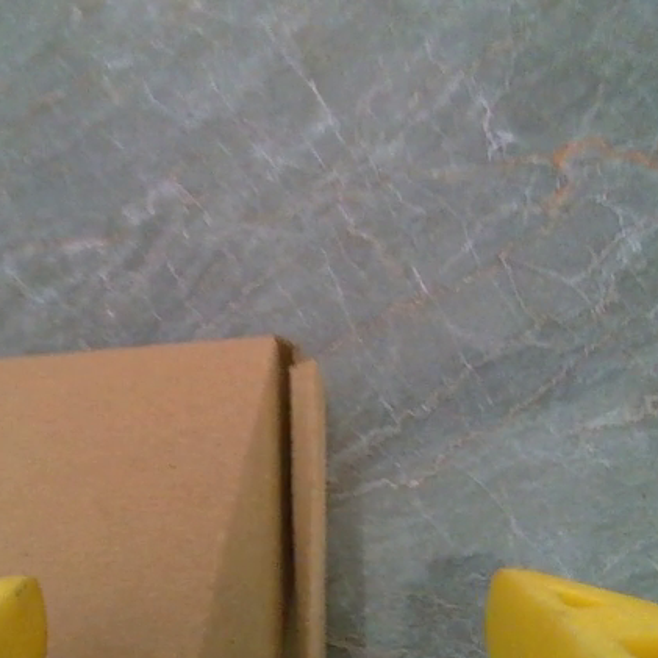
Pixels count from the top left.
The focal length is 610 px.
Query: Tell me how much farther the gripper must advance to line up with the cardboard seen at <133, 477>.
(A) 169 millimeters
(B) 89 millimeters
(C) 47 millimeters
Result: C
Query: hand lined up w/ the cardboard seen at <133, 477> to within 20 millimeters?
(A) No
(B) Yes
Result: A
